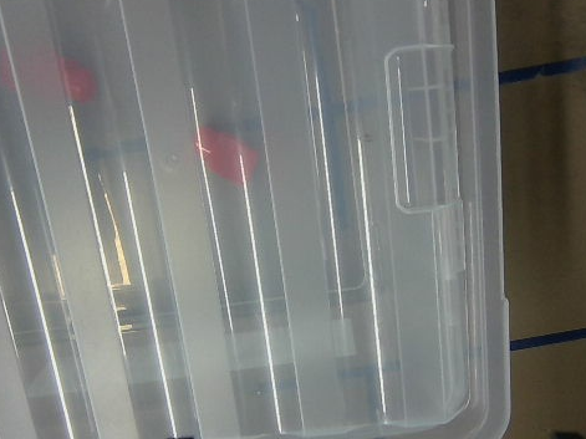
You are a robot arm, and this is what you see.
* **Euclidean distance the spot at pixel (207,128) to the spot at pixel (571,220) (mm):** 321
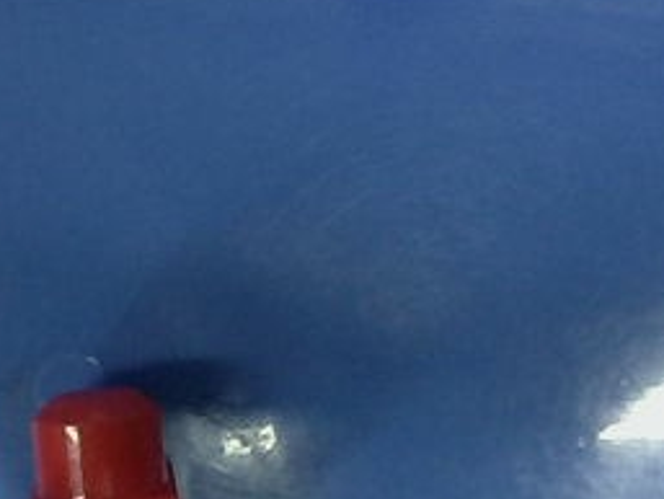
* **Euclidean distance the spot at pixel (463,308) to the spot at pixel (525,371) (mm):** 20
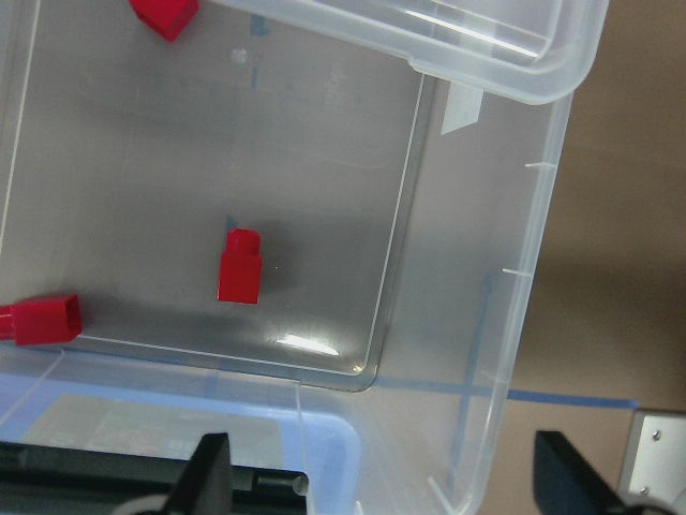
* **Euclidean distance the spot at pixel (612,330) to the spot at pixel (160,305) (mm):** 426
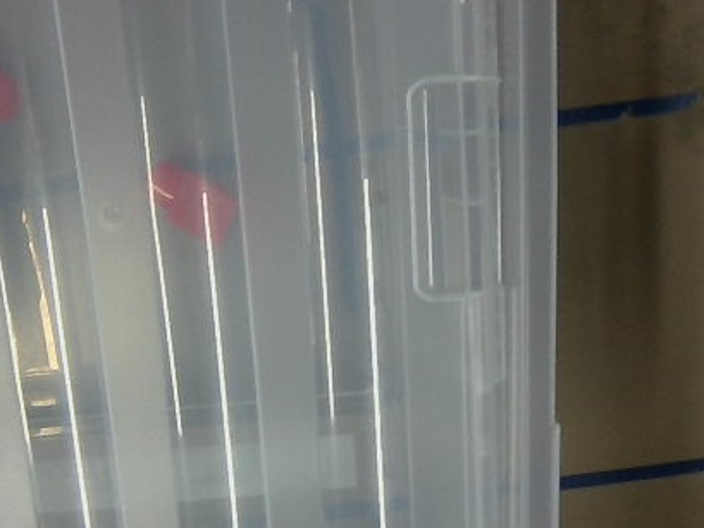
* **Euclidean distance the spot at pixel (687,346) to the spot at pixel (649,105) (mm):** 156
